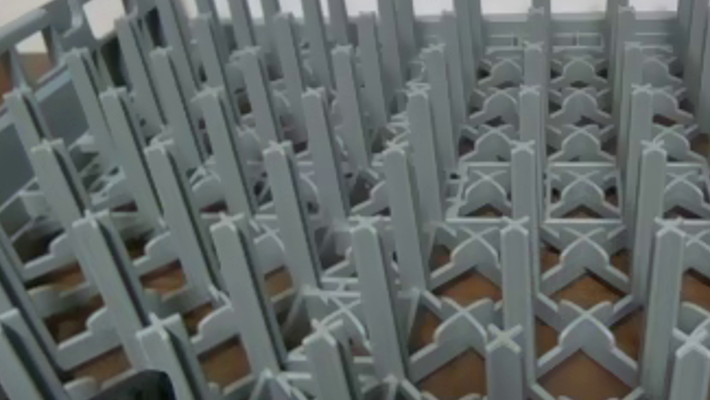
(1) Depth comparison between the surface at [274, 379] and the rack at [492, 204]: which is farther?
Solution: the rack at [492, 204]
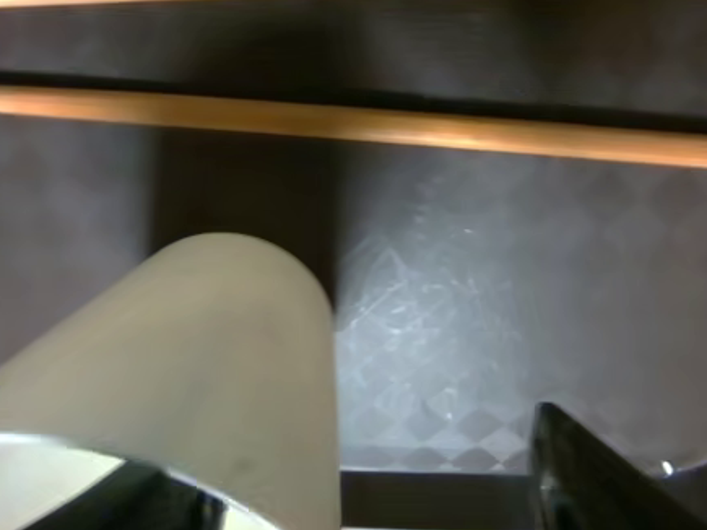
(2) Depth comparison between the surface at [299, 459] and the surface at [465, 464]: which is farther?
Solution: the surface at [465, 464]
